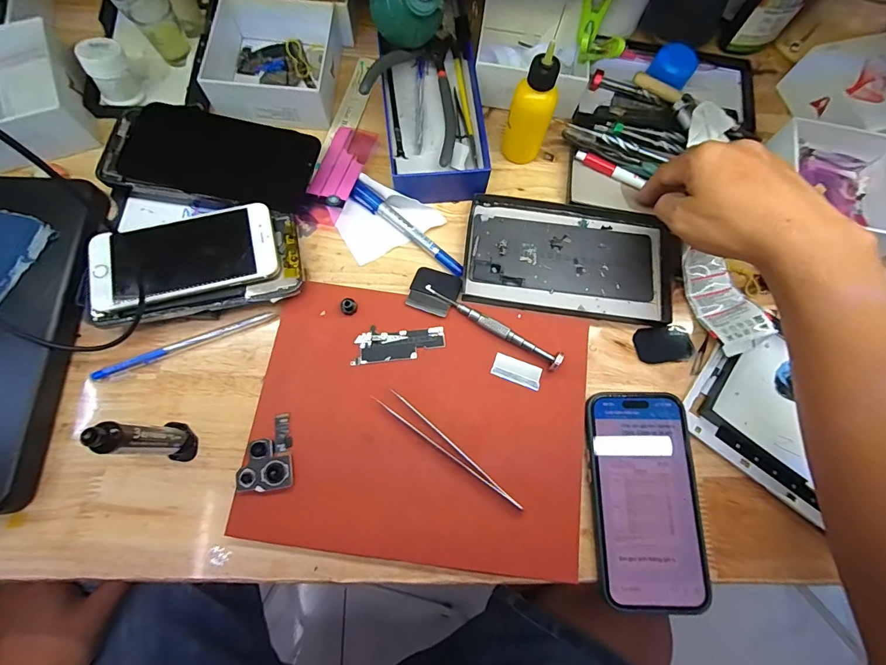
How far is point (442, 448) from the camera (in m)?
0.305
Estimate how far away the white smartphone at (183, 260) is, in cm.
31.9
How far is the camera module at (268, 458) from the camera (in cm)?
29.9
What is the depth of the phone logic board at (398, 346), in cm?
32.8
